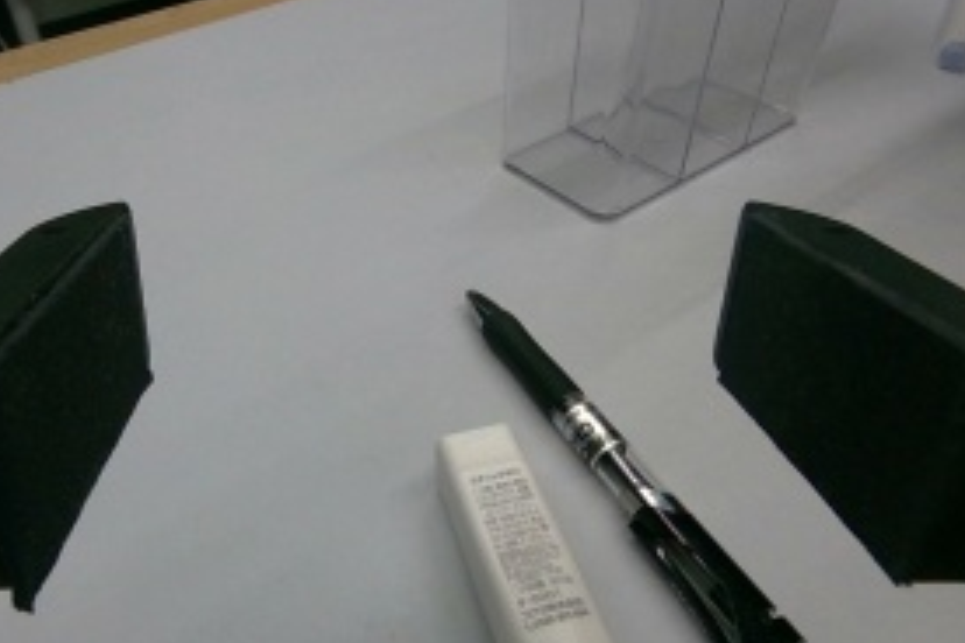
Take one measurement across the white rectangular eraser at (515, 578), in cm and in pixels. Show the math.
Actual span ≈ 2.2 cm
Opposite edges: (479, 596), (570, 552)
Apparent span = √((570 - 479)² + (596 - 552)²) = 101 px
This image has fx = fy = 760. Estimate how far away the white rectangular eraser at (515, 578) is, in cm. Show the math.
Distance = focal length × actual span / apparent span = 760 × 2.2 / 101 = 16.6 cm
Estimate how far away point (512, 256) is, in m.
0.273
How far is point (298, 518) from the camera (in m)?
0.195
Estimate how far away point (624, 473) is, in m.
0.192
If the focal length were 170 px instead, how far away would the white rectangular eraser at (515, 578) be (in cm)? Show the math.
Distance = focal length × actual span / apparent span = 170 × 2.2 / 101 = 3.7 cm
